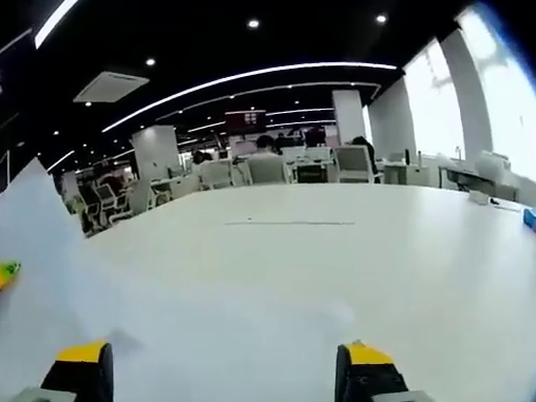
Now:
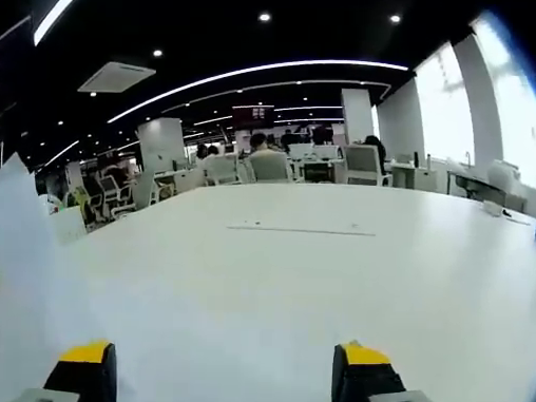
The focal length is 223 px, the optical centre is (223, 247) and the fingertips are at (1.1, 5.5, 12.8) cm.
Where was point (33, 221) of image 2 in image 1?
[52, 218]
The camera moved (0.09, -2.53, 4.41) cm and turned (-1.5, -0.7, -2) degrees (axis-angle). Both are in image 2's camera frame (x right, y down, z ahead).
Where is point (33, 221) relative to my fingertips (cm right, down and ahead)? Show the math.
Same point in image 1: (52, 218)
Lens distortion: too large to triangulate
Estimated depth ~ 19.5 cm
Right of the camera ~ -23.2 cm
Down from the camera ~ -3.2 cm
Offset = (right, down, depth) - fingertips = (-23.2, -3.2, 19.5) - (1.1, 5.5, 12.8) = (-24.3, -8.7, 6.7) cm
Between the fingers? no
